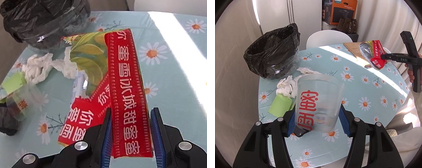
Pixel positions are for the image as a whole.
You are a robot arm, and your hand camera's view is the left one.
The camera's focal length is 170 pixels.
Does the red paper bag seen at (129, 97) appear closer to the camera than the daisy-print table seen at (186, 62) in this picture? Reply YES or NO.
YES
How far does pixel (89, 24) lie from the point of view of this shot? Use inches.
19.6 inches
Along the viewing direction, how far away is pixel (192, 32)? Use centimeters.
34.8 centimeters
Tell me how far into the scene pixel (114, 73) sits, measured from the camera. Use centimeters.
12.8 centimeters
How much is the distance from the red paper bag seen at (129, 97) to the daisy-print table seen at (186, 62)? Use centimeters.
24.9 centimeters
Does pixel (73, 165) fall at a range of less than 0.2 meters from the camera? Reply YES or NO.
YES
